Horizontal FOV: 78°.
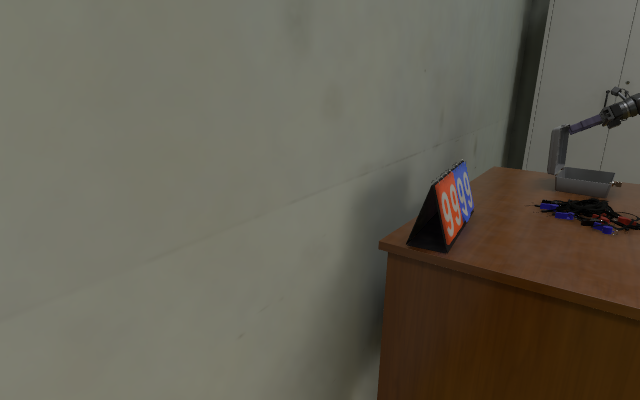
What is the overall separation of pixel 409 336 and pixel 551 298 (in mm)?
338

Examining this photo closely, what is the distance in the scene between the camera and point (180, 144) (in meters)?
0.491

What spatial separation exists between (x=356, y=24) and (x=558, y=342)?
0.745 metres

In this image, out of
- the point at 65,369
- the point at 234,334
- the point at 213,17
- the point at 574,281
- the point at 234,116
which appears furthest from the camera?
the point at 574,281

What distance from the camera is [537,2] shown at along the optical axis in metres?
2.940

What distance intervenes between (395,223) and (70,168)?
3.129ft

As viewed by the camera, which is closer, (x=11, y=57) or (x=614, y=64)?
(x=11, y=57)

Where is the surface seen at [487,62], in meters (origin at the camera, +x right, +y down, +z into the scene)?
(0.825, -0.678, 1.965)

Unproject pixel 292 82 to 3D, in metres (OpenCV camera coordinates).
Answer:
(-0.046, -0.195, 0.661)

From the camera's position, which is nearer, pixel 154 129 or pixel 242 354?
pixel 154 129

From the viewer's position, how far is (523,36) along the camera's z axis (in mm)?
2884

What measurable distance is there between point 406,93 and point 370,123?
9.25 inches

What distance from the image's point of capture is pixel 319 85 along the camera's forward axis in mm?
732

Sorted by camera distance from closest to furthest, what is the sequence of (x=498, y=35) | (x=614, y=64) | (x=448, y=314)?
(x=448, y=314)
(x=498, y=35)
(x=614, y=64)

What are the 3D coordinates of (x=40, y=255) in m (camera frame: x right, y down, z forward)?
(-0.264, 0.052, 0.376)

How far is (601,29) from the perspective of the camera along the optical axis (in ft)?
7.909

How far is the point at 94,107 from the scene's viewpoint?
15.59 inches

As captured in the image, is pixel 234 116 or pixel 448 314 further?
pixel 448 314

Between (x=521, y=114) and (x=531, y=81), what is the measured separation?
253mm

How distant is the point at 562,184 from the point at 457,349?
856 mm

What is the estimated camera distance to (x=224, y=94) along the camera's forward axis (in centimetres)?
53.9

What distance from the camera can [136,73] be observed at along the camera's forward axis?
16.83 inches

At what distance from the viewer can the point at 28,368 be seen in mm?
384
